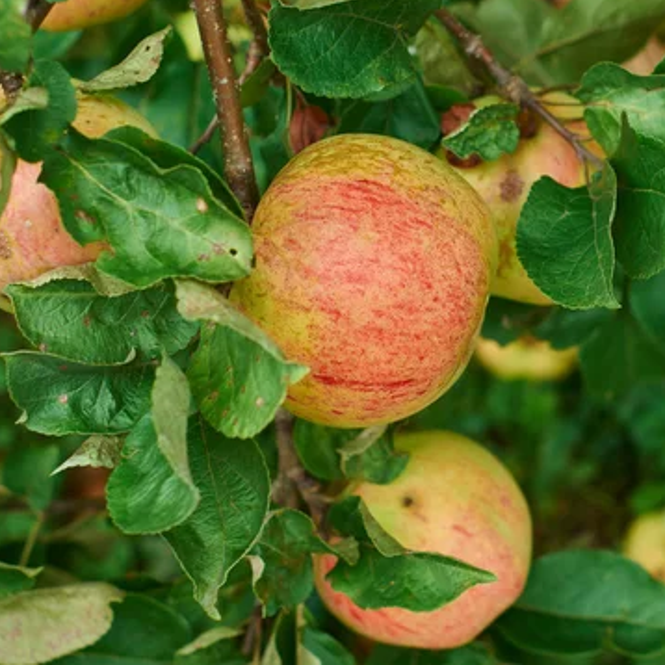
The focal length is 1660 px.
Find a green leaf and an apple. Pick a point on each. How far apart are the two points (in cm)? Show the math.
Green leaf: pixel (145, 214), depth ≈ 37.5 cm
Apple: pixel (370, 275), depth ≈ 40.2 cm
Offset across the image ≈ 5.0 cm
Depth offset = 40.2 − 37.5 = 2.7 cm
Total distance = √(offset across the image² + depth offset²) = √(5.0² + 2.7²) = 5.7 cm
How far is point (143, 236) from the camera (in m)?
0.37
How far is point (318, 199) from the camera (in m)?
0.40
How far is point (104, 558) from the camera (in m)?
0.60
